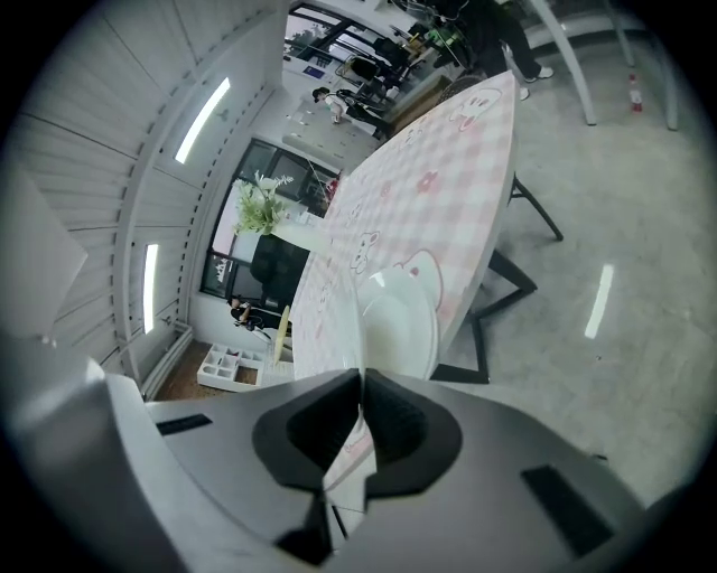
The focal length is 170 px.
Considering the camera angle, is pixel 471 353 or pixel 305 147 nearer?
pixel 471 353

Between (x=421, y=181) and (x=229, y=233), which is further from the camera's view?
(x=229, y=233)

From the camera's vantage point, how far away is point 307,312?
1.774 ft

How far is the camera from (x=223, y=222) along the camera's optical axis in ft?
9.201

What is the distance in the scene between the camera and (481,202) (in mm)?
120

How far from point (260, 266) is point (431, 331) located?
1.185 m

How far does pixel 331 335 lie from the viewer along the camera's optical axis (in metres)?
0.320

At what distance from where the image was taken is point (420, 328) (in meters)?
0.143

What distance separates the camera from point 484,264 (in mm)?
115

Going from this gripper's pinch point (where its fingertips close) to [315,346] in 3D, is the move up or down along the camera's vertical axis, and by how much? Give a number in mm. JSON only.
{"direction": "down", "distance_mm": 88}

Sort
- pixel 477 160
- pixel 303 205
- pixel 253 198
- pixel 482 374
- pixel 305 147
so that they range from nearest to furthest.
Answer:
pixel 477 160 → pixel 253 198 → pixel 482 374 → pixel 305 147 → pixel 303 205

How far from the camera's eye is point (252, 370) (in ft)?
9.686

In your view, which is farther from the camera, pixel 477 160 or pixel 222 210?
pixel 222 210

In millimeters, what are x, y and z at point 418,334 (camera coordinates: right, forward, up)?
(50, 145, -42)

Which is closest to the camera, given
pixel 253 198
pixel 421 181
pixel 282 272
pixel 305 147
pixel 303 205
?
pixel 421 181

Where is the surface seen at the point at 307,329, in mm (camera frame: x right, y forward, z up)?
(-166, 486, -127)

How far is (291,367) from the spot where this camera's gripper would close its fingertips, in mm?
3468

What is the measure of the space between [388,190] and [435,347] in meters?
0.277

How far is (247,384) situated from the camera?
2410 millimetres

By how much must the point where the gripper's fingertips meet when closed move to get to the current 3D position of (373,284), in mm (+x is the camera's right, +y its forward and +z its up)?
(20, 102, 56)

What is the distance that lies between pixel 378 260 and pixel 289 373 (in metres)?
3.299

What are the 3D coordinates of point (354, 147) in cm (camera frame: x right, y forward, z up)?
(-16.6, 278.2, 277.4)

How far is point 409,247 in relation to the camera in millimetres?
192

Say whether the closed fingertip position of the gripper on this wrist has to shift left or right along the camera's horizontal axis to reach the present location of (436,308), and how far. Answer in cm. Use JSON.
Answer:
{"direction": "right", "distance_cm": 6.9}

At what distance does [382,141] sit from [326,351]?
3.857 metres

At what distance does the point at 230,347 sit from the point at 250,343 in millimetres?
462

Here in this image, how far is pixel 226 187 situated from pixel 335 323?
4.090 meters
